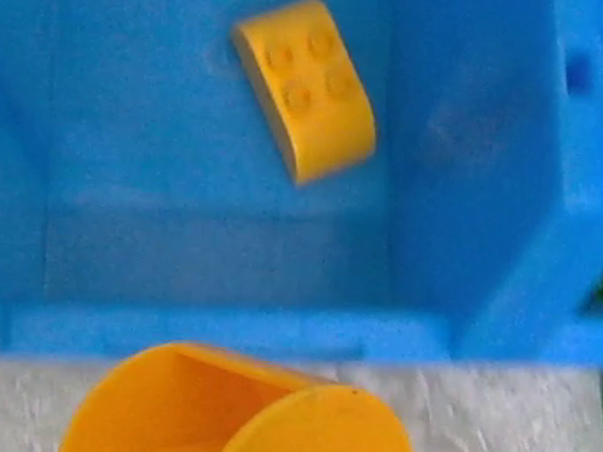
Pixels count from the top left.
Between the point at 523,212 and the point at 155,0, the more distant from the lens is the point at 155,0.
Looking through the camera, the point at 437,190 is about 223 mm away.
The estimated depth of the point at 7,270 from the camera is 183 mm.
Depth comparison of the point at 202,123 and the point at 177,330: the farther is the point at 202,123.
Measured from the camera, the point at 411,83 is 250 mm away.
